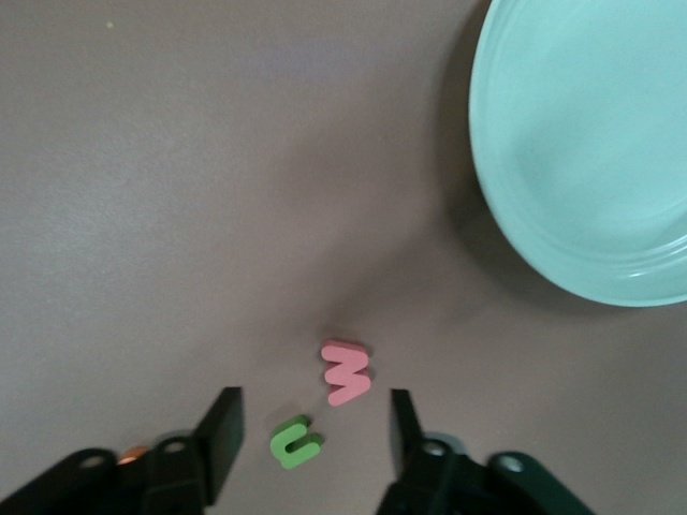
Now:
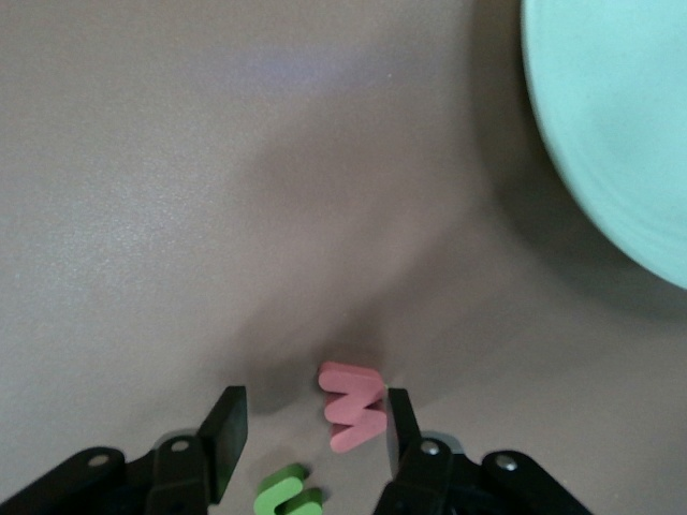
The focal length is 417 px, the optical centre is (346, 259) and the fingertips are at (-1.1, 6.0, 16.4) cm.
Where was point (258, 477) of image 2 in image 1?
[272, 425]
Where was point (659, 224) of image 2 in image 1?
[565, 247]
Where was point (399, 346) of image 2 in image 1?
[380, 328]
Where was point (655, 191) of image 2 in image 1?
[563, 222]
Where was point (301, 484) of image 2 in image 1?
[305, 429]
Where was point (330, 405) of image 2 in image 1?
[329, 371]
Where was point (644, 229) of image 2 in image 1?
[554, 250]
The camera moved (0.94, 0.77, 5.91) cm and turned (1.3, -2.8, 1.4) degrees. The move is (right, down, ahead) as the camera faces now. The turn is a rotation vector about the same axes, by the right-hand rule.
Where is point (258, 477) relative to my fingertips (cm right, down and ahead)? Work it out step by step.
In image 1: (272, 425)
Lens distortion: small
With the camera's turn undone = (272, 425) rotated by (-1.3, 2.8, -1.4) degrees = (296, 436)
Disparity in y = 436 − 477 = -41 px
Pixels from centre = 436 − 259 = 177 px
Depth = (focal length × move down − pixels from centre × move ahead) / disparity = (417 × 0.77 − 177 × 5.91) / (-41) = (321.09 − 1046.07) / (-41) = -724.98 / (-41) = 17.7 cm
Right of the camera = (x − centre x) × depth / focal length = (258 − 346) × 17.7 / 417 = -3.7 cm
Down from the camera = (y − centre y) × depth / focal length = (477 − 259) × 17.7 / 417 = 9.3 cm
Offset = (right, down, depth) − fingertips = (-3.7, 9.3, 17.7) − (-1.1, 6.0, 16.4) = (-2.6, 3.3, 1.3) cm
Is that point where the fingertips would close? no
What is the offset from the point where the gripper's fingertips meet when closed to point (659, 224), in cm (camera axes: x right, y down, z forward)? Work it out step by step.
In image 1: (565, 247)
Lens distortion: small
With the camera's turn undone = (565, 247) rotated by (-1.3, 2.8, -1.4) degrees = (591, 251)
Disparity in x = 591 − 659 = -68 px
Pixels from centre = 591 − 346 = 245 px
Depth = (focal length × move right − pixels from centre × move ahead) / disparity = (417 × 0.94 − 245 × 5.91) / (-68) = (391.98 − 1447.95) / (-68) = -1055.97 / (-68) = 15.5 cm
Right of the camera ≈ 11.8 cm
Down from the camera ≈ -1.3 cm
Offset = (right, down, depth) − fingertips = (11.8, -1.3, 15.5) − (-1.1, 6.0, 16.4) = (12.9, -7.3, -0.9) cm
Is that point where the fingertips would close? no
